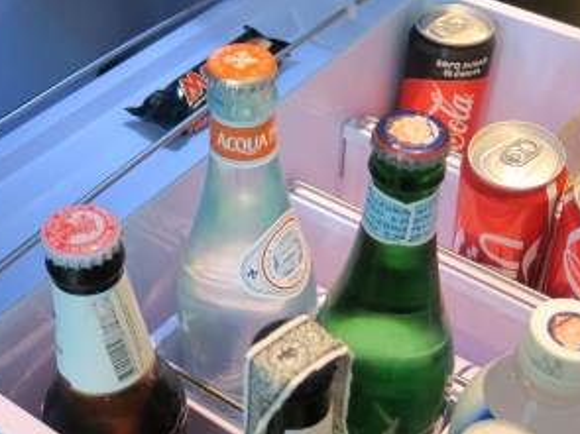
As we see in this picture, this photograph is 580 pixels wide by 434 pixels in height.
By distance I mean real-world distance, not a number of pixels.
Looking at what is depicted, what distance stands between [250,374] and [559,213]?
34cm

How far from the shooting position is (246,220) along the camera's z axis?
0.57 meters

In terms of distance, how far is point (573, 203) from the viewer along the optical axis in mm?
621

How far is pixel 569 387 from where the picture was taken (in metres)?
0.44

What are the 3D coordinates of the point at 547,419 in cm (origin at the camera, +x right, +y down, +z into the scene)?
(13, 11, 47)

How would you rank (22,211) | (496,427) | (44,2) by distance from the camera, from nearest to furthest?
(496,427), (22,211), (44,2)

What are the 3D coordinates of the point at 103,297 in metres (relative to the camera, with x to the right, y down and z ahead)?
(-0.10, 0.04, 0.48)

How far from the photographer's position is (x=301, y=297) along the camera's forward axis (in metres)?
0.62

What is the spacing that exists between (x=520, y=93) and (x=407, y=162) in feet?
1.31

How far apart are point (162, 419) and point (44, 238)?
16 centimetres

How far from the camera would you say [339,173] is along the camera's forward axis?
32.2 inches

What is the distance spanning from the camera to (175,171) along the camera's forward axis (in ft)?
2.08

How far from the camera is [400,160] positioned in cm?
47

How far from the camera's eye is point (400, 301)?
1.86ft

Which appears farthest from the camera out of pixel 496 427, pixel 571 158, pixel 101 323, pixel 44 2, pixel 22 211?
pixel 44 2

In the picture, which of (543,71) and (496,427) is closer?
(496,427)

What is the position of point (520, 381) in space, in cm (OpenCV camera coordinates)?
(12, 9, 47)

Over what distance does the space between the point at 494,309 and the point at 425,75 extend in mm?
235

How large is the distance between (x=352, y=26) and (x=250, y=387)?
43 cm

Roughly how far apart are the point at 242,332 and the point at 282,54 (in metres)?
0.23

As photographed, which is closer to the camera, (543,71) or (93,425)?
(93,425)

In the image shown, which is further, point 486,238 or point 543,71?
point 543,71

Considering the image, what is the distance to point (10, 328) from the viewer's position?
1.81 feet
